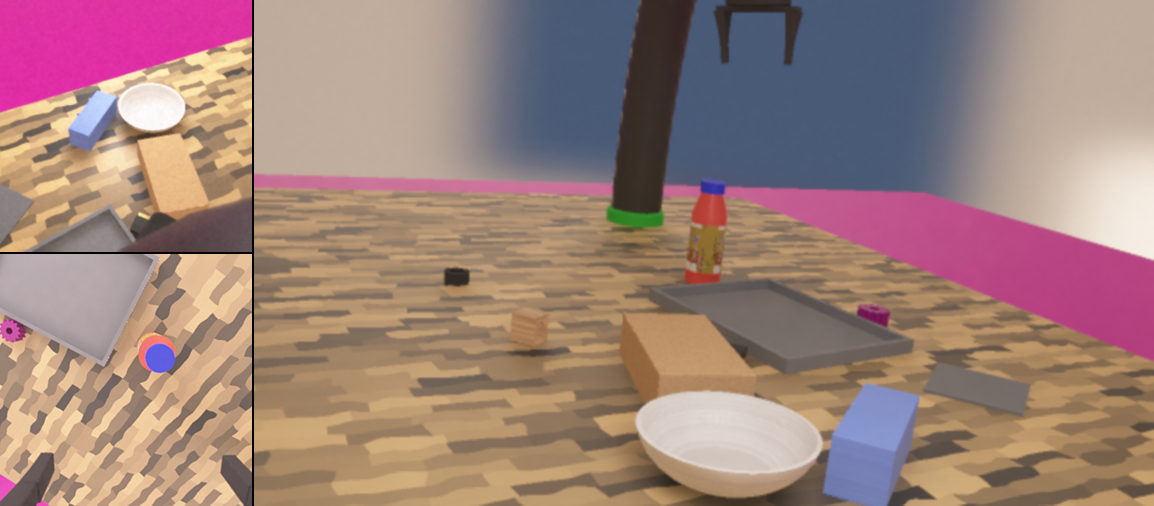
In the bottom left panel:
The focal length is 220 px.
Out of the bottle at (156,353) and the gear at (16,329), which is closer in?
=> The bottle
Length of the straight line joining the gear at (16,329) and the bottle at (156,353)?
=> 22.8 centimetres
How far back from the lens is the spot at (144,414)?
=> 37.3 centimetres
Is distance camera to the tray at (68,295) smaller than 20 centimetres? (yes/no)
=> No
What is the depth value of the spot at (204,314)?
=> 32.8 centimetres
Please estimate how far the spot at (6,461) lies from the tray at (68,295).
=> 33.5 centimetres
